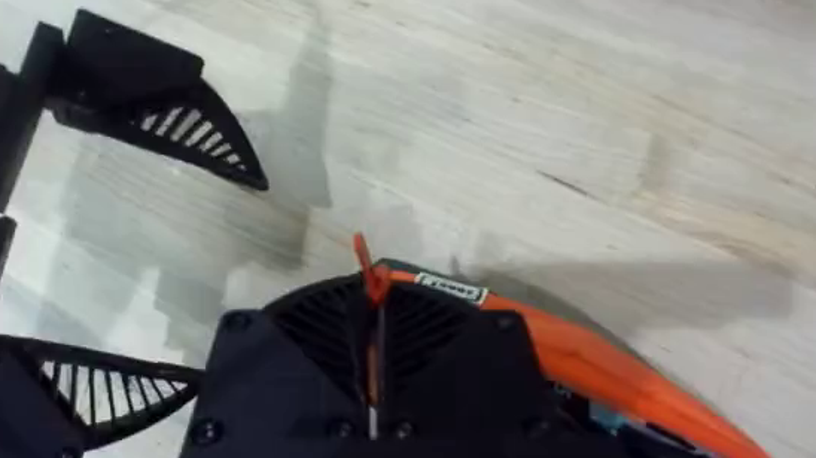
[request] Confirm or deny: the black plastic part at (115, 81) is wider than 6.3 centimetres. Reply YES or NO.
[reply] NO
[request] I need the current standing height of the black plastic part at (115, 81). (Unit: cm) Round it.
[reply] 16 centimetres
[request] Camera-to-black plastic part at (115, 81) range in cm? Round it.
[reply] 22 centimetres
